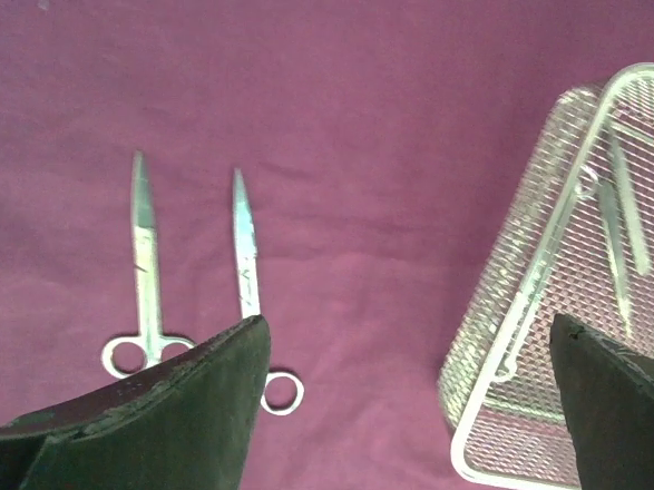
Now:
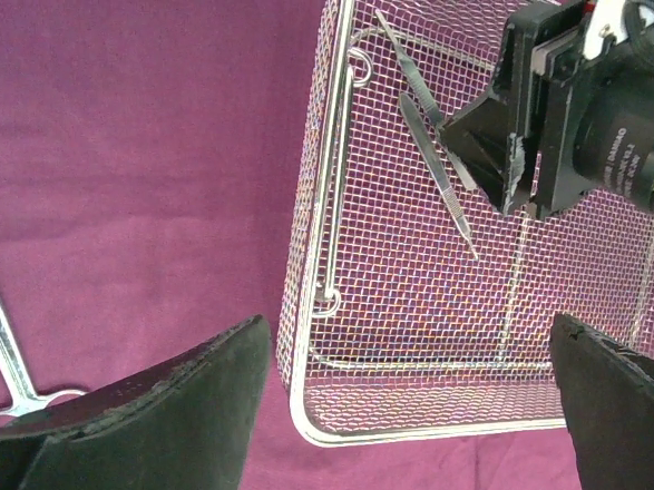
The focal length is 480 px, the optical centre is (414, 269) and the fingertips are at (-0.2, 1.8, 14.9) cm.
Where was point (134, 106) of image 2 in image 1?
[383, 165]
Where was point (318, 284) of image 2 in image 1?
[502, 355]
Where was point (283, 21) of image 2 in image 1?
[515, 106]
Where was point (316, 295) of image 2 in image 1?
[500, 364]
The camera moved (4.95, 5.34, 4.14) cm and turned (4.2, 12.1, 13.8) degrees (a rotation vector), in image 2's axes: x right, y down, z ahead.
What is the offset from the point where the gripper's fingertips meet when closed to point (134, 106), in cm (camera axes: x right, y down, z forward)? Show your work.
Match in image 1: (383, 165)
Lens distortion: small
Corrected for the turn = (383, 165) rotated by (-4.2, -12.1, -13.8) degrees = (259, 221)
Shift in x = 259 - 134 = 125 px
Pixels from centre = 259 - 414 = -155 px
Depth = (focal length * move right - pixels from centre * move ahead) / shift = (480 * 4.95 - (-155) * 4.14) / 125 = (2376 - (-641.7)) / 125 = 3017.7 / 125 = 24.1 cm
Right of the camera: about -14.2 cm
Down from the camera: about -8.3 cm
From the fingertips = (right, down, depth) - fingertips = (-14.2, -8.3, 24.1) - (-0.2, 1.8, 14.9) = (-14.0, -10.1, 9.2) cm
If I closed now, would that point be between the fingertips? no
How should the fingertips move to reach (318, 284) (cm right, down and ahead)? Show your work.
Match in image 1: (502, 355)
Lens distortion: small
Corrected for the turn = (502, 355) rotated by (-4.2, -12.1, -13.8) degrees = (423, 378)
Shift in x = 423 - 318 = 105 px
Pixels from centre = 423 - 414 = 9 px
Depth = (focal length * move right - pixels from centre * move ahead) / shift = (480 * 4.95 - 9 * 4.14) / 105 = (2376 - 37.26) / 105 = 2338.74 / 105 = 22.3 cm
Right of the camera = (x - centre x) * depth / focal length = (318 - 414) * 22.3 / 480 = -4.5 cm
Down from the camera = (y - centre y) * depth / focal length = (284 - 269) * 22.3 / 480 = 0.7 cm
From the fingertips = (right, down, depth) - fingertips = (-4.5, 0.7, 22.3) - (-0.2, 1.8, 14.9) = (-4.3, -1.1, 7.4) cm
If I closed now, would that point be between the fingertips? no
